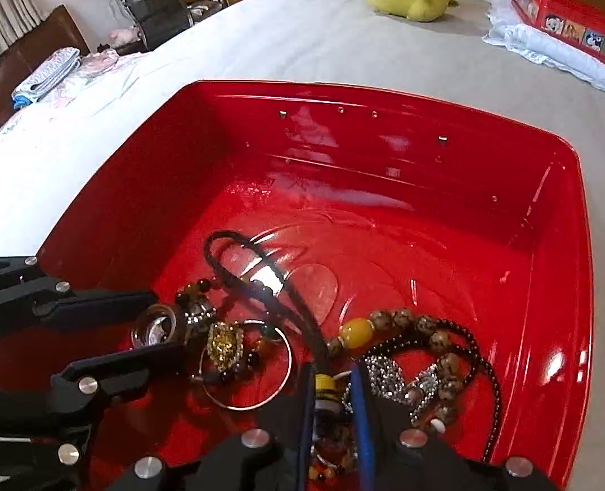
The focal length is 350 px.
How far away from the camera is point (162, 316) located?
0.161m

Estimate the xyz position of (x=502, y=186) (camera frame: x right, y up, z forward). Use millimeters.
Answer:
(114, 37, 173)

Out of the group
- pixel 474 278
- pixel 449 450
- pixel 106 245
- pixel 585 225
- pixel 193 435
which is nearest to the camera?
pixel 449 450

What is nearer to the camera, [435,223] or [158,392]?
[158,392]

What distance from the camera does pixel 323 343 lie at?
15.8cm

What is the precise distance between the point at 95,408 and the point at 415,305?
0.152 m

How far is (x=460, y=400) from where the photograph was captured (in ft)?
0.441

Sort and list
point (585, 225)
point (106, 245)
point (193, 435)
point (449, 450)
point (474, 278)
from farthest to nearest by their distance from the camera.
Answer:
point (106, 245)
point (474, 278)
point (193, 435)
point (585, 225)
point (449, 450)

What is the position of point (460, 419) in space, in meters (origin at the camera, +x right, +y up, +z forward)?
(0.071, -0.077, 0.129)

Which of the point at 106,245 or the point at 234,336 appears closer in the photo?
the point at 234,336

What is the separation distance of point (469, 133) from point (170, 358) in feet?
0.600

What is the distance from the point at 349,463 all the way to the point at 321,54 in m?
0.391

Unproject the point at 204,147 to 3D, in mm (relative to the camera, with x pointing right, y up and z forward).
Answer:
(-74, 75, 246)

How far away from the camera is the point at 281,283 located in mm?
188

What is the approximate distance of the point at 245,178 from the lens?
0.245 metres

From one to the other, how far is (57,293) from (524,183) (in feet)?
0.788

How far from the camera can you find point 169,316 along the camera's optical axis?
16.0 centimetres

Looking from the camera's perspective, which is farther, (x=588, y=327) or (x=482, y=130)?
(x=482, y=130)

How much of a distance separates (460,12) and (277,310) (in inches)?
23.25

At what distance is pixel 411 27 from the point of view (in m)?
0.399

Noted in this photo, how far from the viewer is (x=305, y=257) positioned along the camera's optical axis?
0.645 ft

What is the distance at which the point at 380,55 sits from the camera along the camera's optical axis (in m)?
0.341

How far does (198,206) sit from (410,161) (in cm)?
14.5
